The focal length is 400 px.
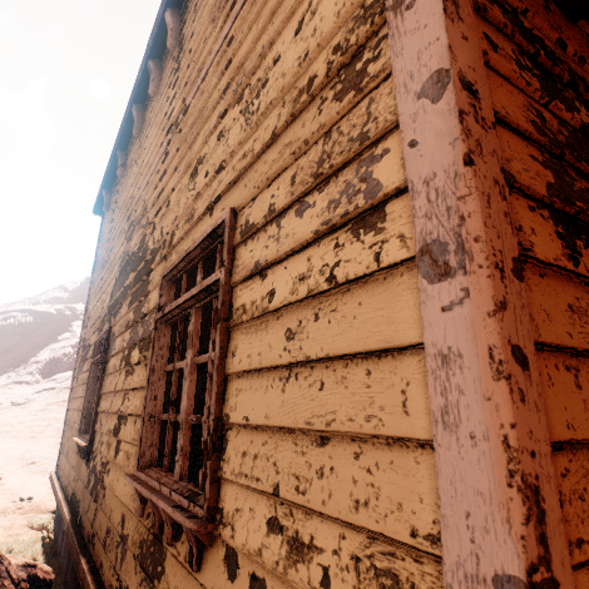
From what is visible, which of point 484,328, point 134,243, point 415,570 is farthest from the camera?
point 134,243

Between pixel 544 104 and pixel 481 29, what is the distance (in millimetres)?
351

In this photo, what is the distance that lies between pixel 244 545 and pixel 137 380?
2317mm

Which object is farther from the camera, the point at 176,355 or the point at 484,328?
the point at 176,355

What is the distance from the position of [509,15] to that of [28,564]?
19.2ft

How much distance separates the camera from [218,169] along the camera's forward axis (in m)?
2.51

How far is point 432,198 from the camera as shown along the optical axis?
3.14 ft

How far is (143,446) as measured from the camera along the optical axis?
290 centimetres

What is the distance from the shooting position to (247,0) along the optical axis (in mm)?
2588

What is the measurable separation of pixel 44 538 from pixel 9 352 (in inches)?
1105

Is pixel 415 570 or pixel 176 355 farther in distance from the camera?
pixel 176 355

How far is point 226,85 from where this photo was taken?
2659 millimetres

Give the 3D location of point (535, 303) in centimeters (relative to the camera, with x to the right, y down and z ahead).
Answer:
(58, 2, 97)

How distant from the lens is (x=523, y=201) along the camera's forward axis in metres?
1.09

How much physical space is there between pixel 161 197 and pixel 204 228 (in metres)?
1.77

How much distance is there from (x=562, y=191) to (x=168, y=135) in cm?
396

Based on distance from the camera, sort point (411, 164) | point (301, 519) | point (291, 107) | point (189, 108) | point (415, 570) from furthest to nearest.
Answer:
point (189, 108) > point (291, 107) > point (301, 519) > point (411, 164) > point (415, 570)

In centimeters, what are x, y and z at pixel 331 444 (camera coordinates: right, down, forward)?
(11, 43, 120)

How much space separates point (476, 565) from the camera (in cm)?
76

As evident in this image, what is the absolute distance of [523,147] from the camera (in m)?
1.17

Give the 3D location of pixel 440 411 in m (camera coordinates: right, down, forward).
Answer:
(0.31, 0.24, 0.86)

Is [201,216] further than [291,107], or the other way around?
[201,216]

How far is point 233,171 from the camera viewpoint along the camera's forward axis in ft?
7.42
